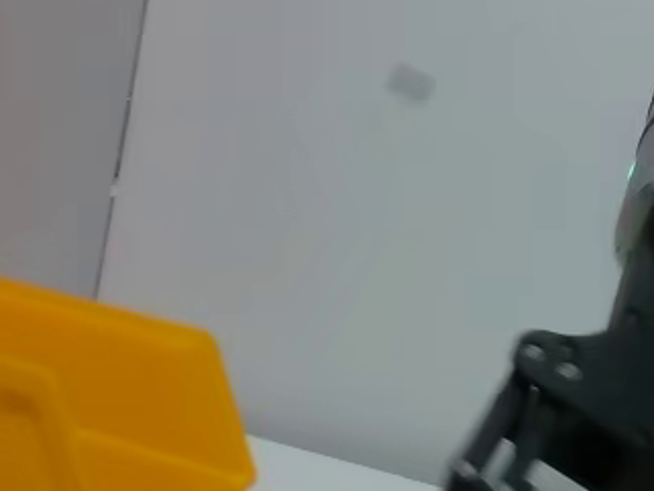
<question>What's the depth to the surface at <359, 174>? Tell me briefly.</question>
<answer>The depth of the surface at <359, 174> is 86.6 cm.</answer>
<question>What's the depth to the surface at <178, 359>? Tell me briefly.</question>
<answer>The depth of the surface at <178, 359> is 57.1 cm.</answer>
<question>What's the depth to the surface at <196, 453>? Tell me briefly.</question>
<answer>The depth of the surface at <196, 453> is 57.0 cm.</answer>
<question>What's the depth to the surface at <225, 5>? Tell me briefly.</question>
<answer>The depth of the surface at <225, 5> is 88.7 cm.</answer>
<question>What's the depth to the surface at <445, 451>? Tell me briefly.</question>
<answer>The depth of the surface at <445, 451> is 85.7 cm.</answer>
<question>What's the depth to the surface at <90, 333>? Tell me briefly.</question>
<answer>The depth of the surface at <90, 333> is 58.5 cm.</answer>
